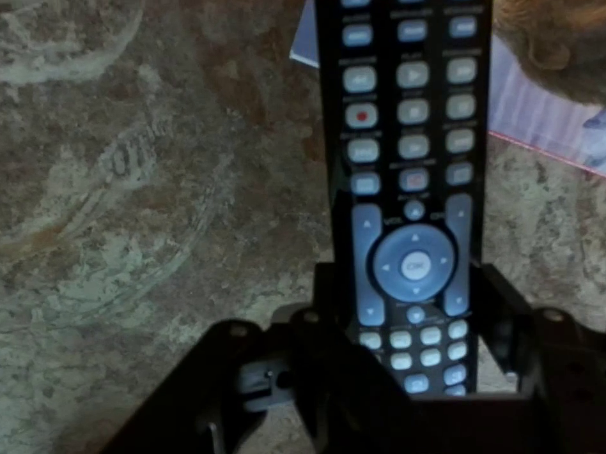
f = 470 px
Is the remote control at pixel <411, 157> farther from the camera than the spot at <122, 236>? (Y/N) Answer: N.
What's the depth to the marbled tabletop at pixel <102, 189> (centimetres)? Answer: Approx. 20.5 cm.
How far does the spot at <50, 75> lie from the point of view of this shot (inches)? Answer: Approx. 7.6 in.
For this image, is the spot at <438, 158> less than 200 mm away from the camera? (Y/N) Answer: Y.
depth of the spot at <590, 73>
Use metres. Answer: Approx. 0.189 m.
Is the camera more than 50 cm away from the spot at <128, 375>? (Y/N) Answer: N.
